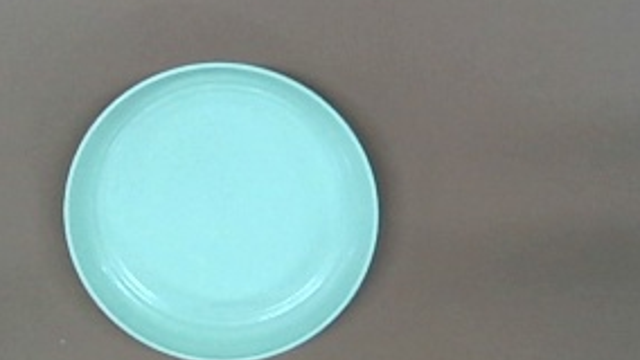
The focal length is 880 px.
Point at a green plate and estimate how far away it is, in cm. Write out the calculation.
Position in the image: (221, 217)
Edges: (64, 213), (379, 213)
Size in pixels = 379 − 64 = 315 px
Physical size ≈ 20.1 cm
Distance = focal length × physical size / size in pixels = 880 × 20.1 / 315 = 56.2 cm
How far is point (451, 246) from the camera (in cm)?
58.1
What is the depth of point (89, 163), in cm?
55.4
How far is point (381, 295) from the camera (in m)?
0.588
